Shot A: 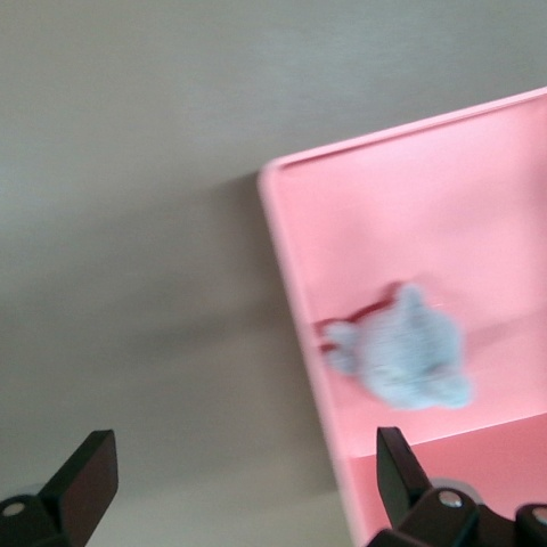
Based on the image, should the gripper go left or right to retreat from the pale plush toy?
left
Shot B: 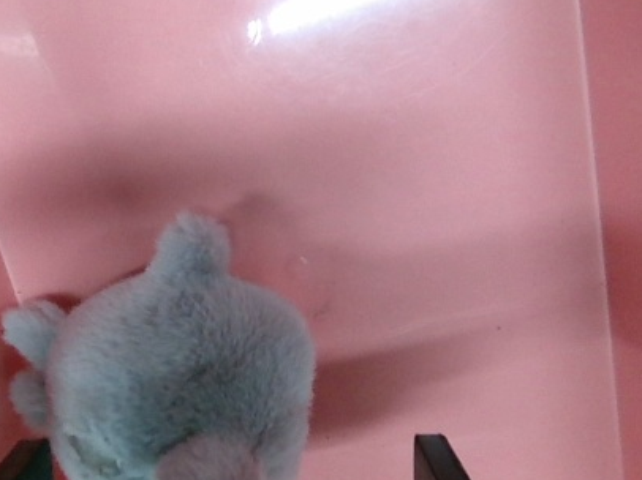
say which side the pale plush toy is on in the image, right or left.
left
